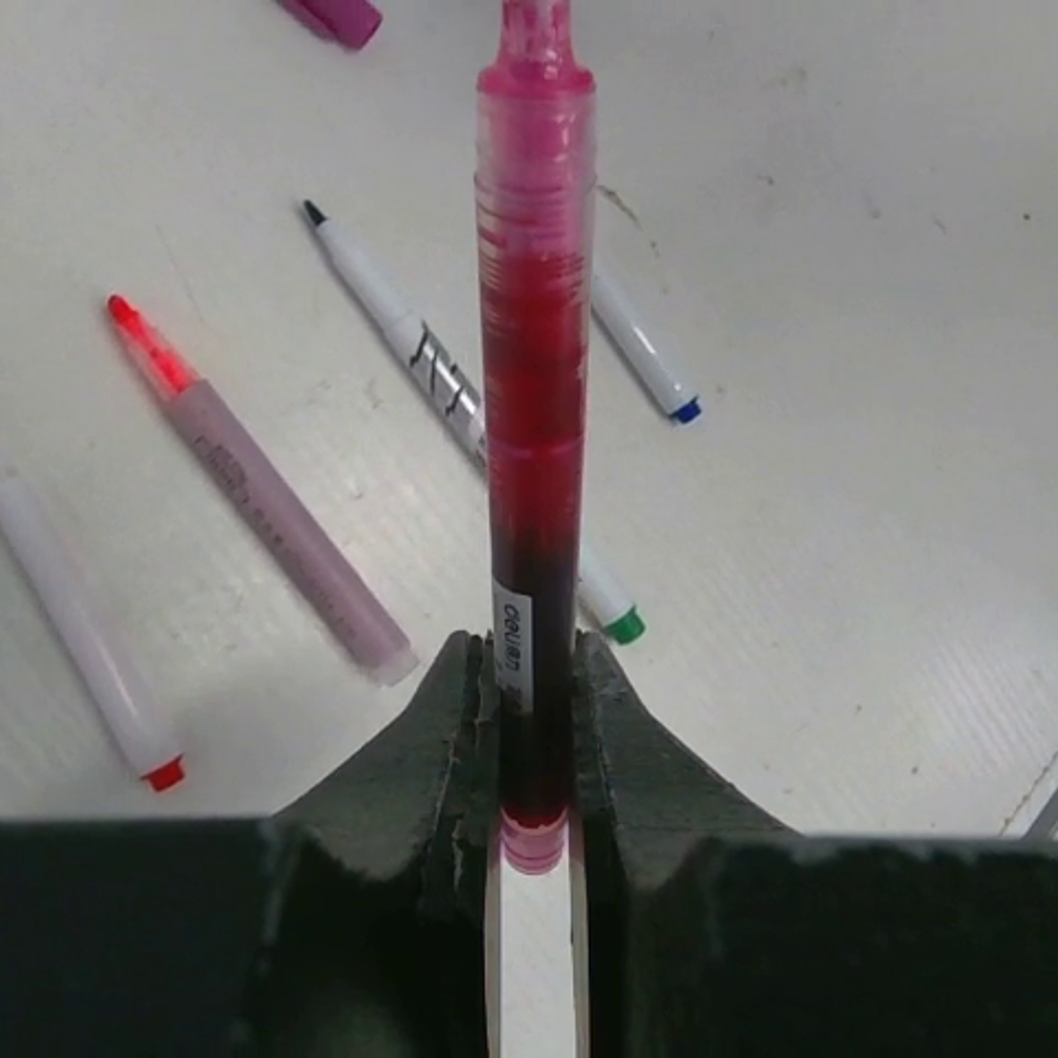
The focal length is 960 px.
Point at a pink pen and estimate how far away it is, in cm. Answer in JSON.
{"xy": [320, 571], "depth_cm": 21.8}
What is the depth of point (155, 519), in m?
0.21
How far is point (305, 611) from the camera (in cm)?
22.3
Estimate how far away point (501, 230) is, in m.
0.08
